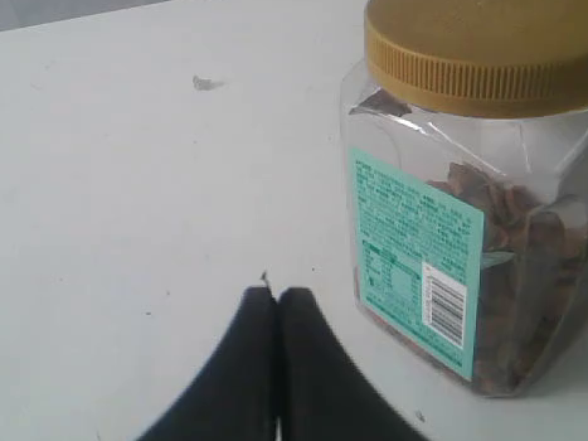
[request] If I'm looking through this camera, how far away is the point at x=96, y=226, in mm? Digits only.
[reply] 400
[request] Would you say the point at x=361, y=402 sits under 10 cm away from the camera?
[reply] Yep
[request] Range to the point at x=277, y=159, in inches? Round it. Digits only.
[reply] 17
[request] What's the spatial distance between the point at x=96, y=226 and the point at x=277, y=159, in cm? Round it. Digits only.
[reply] 13
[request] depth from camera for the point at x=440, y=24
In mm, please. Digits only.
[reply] 201
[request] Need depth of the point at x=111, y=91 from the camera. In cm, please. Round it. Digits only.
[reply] 53
